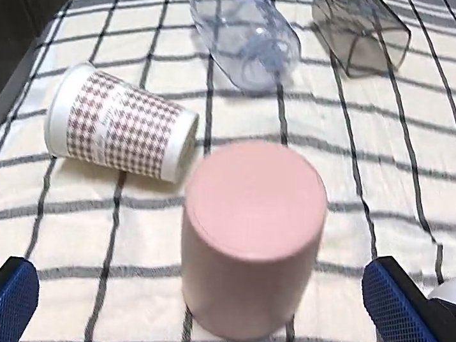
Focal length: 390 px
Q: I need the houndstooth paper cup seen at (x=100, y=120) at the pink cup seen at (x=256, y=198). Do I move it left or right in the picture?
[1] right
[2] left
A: 1
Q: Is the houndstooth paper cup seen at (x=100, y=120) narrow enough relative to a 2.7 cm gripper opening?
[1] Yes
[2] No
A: 2
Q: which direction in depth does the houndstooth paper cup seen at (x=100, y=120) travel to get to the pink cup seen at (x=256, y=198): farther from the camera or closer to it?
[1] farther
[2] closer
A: 2
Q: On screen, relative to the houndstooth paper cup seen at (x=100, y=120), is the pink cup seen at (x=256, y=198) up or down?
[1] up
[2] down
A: 2
